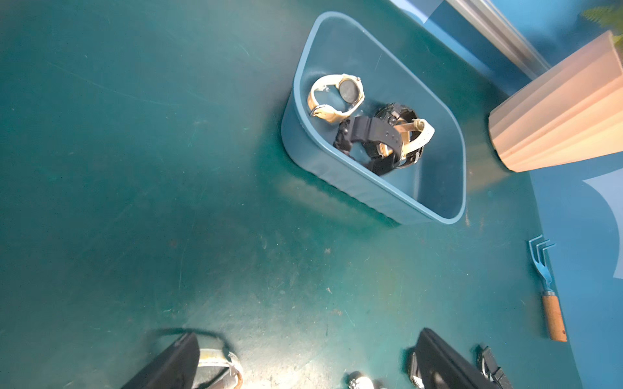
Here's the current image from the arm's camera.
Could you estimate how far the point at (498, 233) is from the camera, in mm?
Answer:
420 mm.
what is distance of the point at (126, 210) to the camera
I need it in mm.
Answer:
The camera is 165 mm from the point at (126, 210).
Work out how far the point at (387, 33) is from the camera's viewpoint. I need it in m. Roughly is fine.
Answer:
0.38 m.
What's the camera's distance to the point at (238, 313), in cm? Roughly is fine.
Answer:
About 19 cm from the camera.
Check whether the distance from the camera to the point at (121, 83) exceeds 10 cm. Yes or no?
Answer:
yes
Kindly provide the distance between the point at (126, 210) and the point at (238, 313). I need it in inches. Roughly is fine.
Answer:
It's about 5 in.
